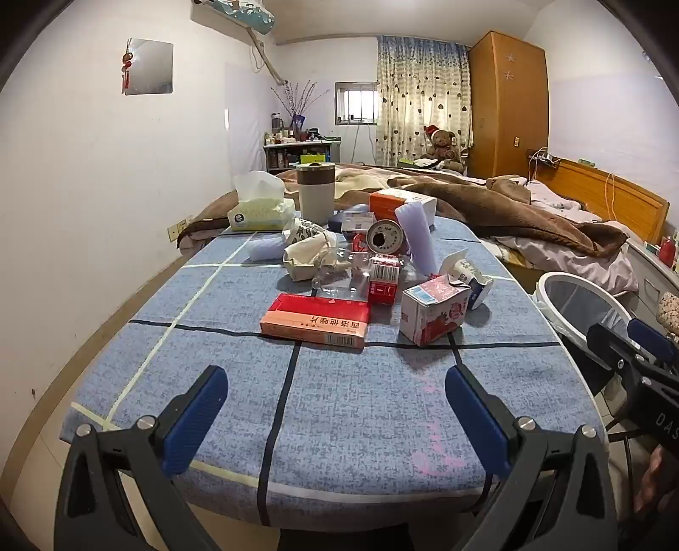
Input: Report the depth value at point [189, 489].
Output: ~12.5 cm
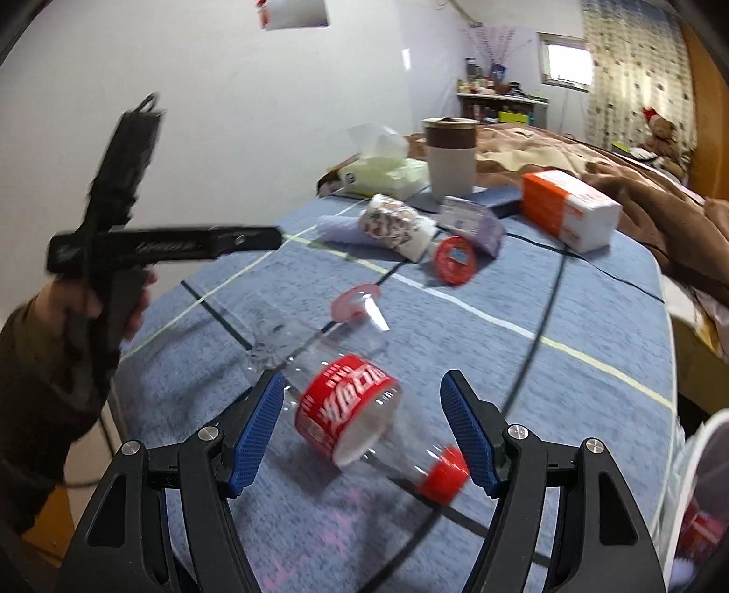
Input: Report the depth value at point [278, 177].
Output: ~129.1 cm
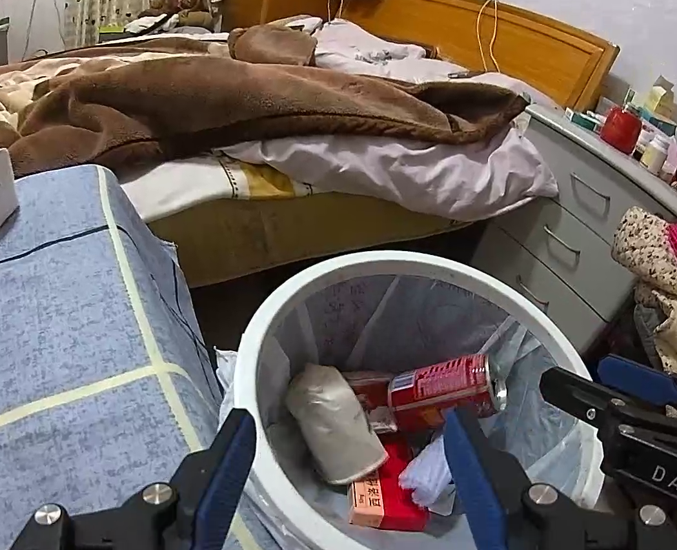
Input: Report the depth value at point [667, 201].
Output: ~51.7 cm
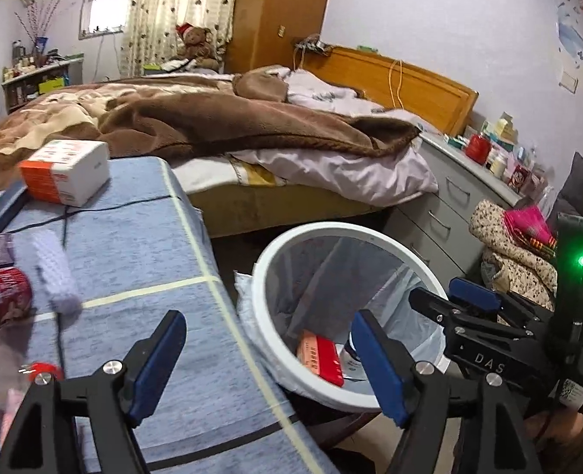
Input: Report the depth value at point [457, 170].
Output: ~68.8 cm
